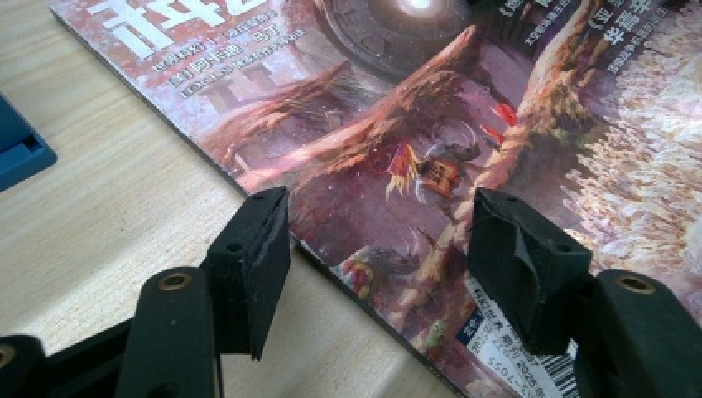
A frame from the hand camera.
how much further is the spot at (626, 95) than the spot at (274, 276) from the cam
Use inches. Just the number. 2.9
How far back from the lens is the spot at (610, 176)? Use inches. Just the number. 5.1
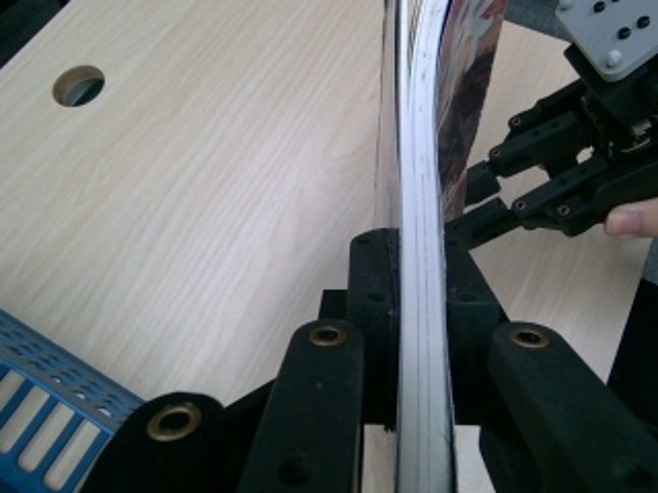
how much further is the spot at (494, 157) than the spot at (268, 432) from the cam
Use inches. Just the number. 7.6
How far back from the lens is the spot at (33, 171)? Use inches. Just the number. 16.2
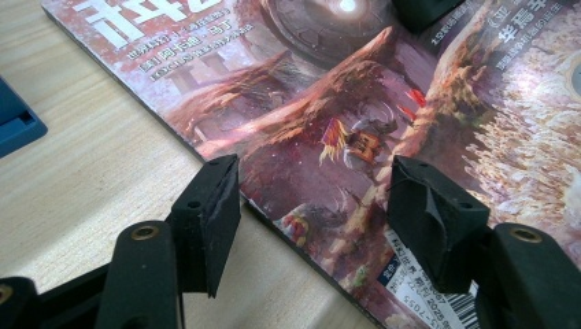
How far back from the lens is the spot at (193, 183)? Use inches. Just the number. 3.0
